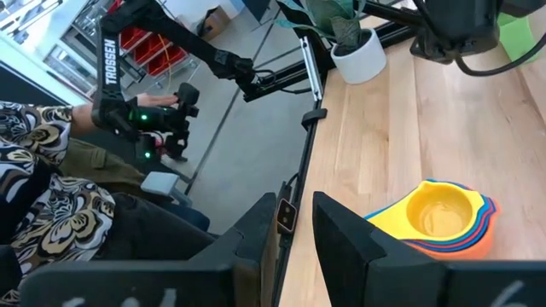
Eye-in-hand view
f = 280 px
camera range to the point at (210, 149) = 276.5cm
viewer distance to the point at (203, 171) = 256.2cm
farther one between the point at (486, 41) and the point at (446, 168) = The point at (446, 168)
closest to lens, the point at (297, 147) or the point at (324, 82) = The point at (324, 82)
